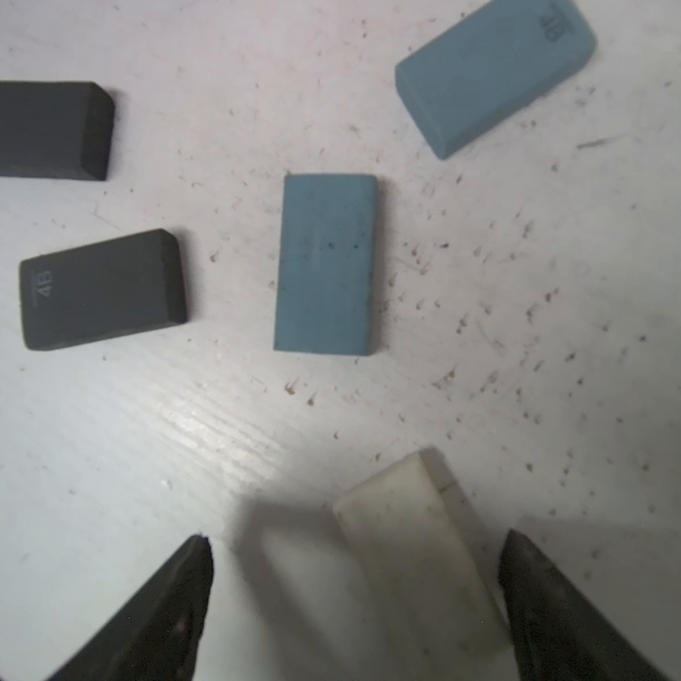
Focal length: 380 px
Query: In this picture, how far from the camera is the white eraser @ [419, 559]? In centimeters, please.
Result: Approx. 9.5 cm
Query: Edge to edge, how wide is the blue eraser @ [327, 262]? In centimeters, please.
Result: Approx. 2.5 cm
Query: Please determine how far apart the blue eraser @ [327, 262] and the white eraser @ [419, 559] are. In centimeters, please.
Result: Approx. 7.3 cm
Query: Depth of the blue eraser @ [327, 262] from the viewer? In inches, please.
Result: Approx. 3.9 in
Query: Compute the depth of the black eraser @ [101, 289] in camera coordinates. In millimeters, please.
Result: Approx. 105 mm
